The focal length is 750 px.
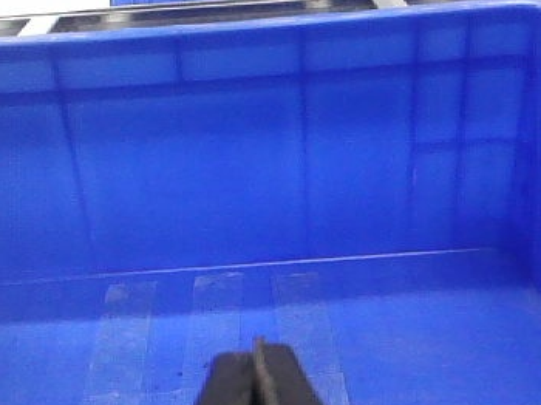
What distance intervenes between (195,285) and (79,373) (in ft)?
0.301

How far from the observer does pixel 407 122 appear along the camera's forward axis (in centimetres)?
43.4

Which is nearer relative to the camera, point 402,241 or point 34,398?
point 34,398

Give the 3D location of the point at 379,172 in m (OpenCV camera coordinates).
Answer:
(0.064, -0.018, 0.448)

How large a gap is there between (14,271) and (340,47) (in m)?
0.239

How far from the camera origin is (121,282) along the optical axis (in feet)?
1.515

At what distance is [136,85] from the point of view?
41.5 centimetres

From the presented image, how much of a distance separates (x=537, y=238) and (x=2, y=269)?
316 millimetres

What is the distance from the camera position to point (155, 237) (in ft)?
1.508

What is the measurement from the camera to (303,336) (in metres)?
0.412

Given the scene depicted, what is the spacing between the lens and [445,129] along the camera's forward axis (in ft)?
1.433

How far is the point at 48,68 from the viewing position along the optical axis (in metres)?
0.408

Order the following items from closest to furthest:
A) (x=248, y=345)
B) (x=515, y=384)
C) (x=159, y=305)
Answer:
(x=515, y=384), (x=248, y=345), (x=159, y=305)

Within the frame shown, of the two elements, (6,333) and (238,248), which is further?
(238,248)

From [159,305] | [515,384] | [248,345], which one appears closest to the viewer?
[515,384]

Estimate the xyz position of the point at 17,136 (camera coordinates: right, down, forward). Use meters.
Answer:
(-0.143, -0.037, 0.425)

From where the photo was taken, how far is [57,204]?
0.446 metres

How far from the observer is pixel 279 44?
40.9 centimetres

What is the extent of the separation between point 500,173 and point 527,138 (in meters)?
0.031

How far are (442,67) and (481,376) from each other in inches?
6.52

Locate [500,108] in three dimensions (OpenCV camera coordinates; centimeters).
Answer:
(12.9, -5.3, 43.2)

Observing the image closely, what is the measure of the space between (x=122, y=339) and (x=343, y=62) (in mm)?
195
